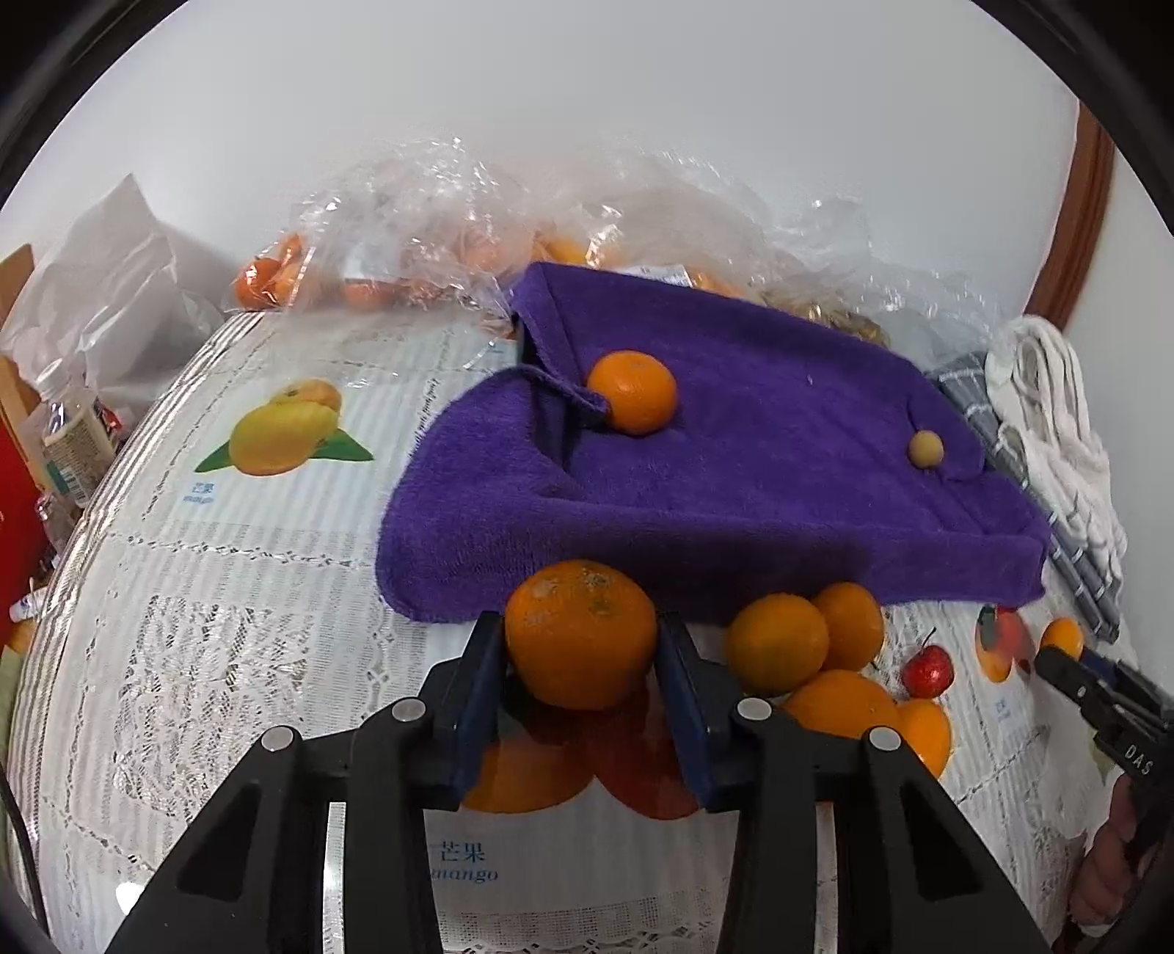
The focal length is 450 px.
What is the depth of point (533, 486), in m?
0.122
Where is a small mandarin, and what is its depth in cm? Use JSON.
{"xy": [632, 392], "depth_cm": 18.3}
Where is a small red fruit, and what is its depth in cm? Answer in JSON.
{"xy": [925, 671], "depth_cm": 12.8}
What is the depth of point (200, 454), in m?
0.153
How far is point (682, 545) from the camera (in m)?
0.127
